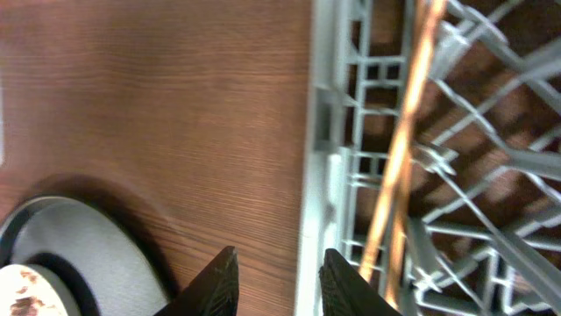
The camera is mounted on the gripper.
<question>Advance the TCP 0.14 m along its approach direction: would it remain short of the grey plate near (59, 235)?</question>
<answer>Yes</answer>
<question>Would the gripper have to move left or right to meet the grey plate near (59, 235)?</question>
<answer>Left</answer>
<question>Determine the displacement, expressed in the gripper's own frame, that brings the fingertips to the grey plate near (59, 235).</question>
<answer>Left 0.290 m, down 0.177 m and forward 0.221 m</answer>
